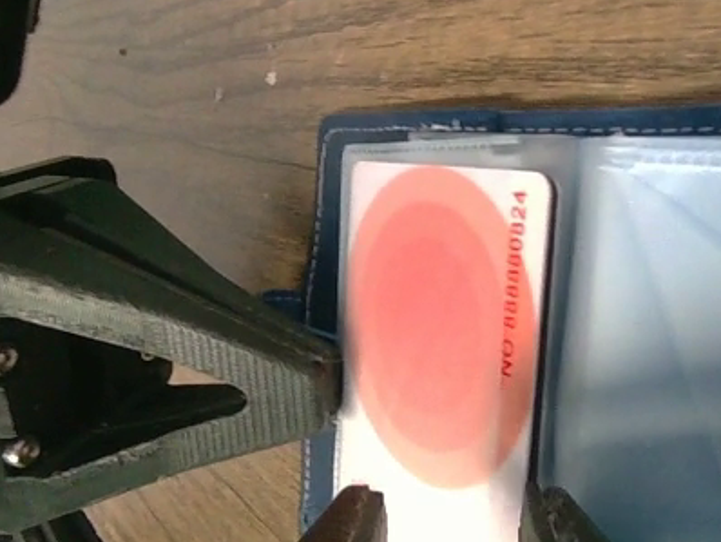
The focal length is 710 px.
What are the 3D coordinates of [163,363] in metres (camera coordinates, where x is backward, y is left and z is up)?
(-0.184, 0.049, -0.023)

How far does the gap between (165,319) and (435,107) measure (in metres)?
0.06

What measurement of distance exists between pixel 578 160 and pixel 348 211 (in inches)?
2.12

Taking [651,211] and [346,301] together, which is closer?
[651,211]

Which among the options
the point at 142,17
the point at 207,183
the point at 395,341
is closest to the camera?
the point at 395,341

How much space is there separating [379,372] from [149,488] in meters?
0.18

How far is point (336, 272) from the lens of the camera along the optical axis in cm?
15.4

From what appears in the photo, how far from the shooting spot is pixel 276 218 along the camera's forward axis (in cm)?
18.6

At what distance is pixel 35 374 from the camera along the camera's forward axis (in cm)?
15.2

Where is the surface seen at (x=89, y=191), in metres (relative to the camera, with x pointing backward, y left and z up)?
(-0.166, 0.060, 0.018)

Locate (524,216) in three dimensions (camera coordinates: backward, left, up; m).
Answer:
(-0.097, -0.023, 0.008)

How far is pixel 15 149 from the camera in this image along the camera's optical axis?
466 mm

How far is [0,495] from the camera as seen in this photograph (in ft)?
0.50

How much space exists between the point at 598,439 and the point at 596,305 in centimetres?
1.8

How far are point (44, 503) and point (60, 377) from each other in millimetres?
26

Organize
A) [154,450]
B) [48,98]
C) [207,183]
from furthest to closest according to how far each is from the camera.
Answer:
[48,98]
[207,183]
[154,450]

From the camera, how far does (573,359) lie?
0.09 m

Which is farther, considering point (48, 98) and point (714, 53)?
point (48, 98)

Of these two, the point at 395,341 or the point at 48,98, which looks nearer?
the point at 395,341

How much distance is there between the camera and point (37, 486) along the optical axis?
0.15 meters

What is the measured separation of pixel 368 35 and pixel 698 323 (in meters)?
0.10

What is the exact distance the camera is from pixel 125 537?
303 millimetres

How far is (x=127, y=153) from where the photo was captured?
285 mm
